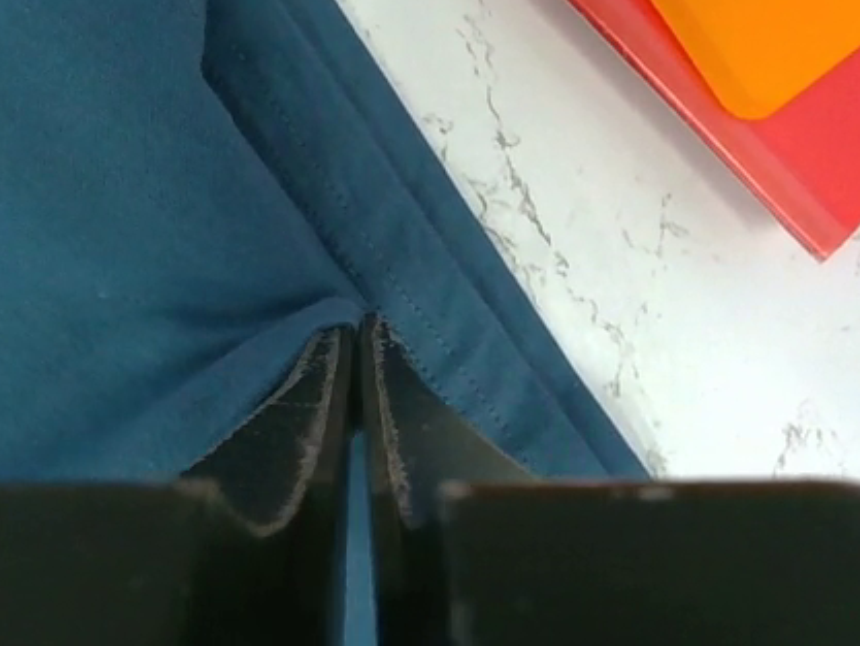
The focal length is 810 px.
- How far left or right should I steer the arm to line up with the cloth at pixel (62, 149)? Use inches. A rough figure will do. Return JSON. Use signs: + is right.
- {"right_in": -2}
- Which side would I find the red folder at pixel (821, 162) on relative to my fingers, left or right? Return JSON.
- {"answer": "right"}
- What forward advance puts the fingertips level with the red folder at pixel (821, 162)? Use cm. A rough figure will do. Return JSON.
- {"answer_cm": 2}
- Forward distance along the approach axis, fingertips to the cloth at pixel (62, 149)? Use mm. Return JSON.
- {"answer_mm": 24}
